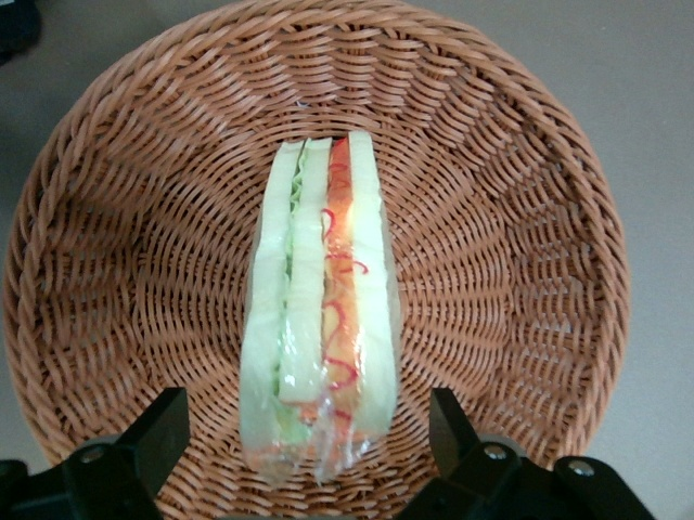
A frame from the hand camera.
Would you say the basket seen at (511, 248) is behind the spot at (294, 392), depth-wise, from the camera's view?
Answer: yes
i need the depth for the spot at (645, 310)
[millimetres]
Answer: 270
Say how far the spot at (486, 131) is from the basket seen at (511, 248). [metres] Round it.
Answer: 0.07
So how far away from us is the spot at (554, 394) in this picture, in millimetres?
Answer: 223
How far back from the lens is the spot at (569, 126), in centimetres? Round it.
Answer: 20
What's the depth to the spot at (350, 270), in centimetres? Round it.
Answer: 16
